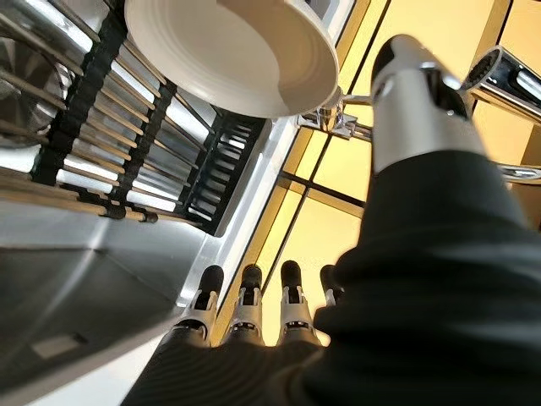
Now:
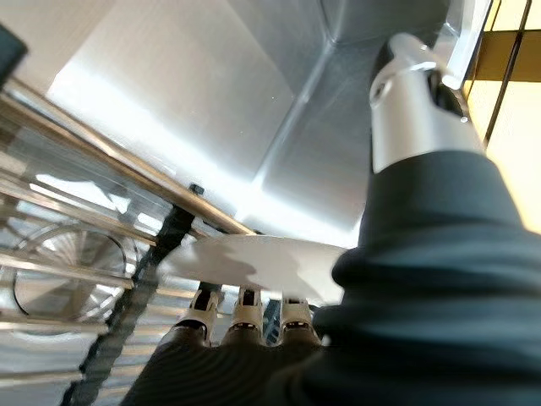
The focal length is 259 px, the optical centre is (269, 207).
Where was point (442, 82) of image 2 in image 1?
on the gripper
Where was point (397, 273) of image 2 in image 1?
on the gripper
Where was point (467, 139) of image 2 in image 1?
on the gripper
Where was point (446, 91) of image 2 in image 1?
on the gripper
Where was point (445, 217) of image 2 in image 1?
on the gripper
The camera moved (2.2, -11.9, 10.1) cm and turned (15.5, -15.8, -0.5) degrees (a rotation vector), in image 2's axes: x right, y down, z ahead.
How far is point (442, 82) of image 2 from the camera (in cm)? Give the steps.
Match in image 1: it moves with the camera, so can't triangulate
Depth by eye ≈ 7.3 cm
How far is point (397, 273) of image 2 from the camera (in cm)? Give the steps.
Match in image 1: it moves with the camera, so can't triangulate
Depth by eye ≈ 5.5 cm
